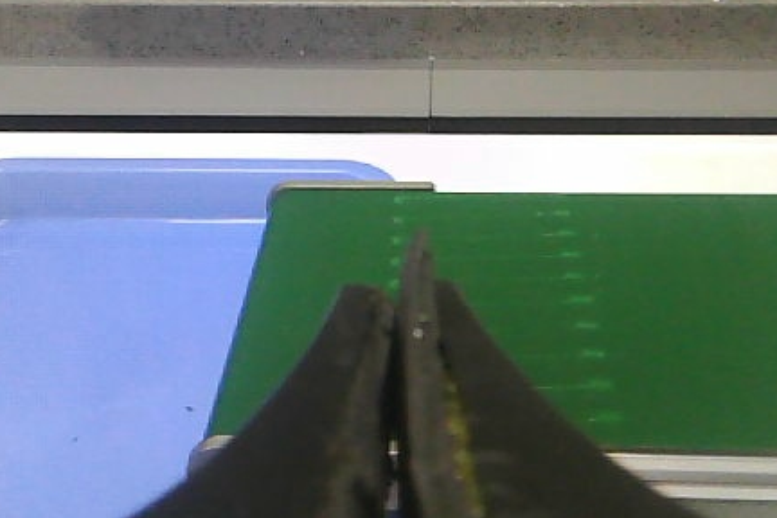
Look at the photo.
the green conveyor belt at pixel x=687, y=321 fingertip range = 0.254 m
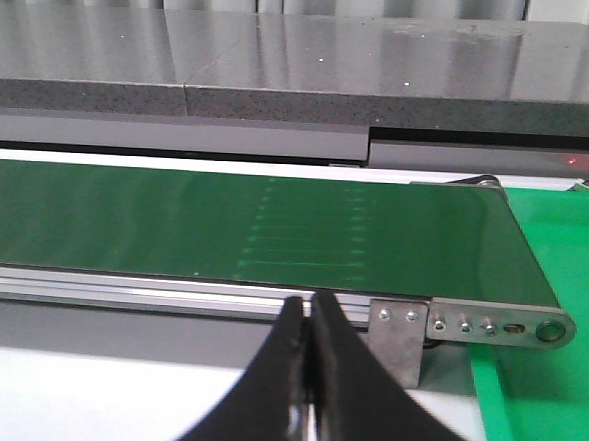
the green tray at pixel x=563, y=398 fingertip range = 0.263 m
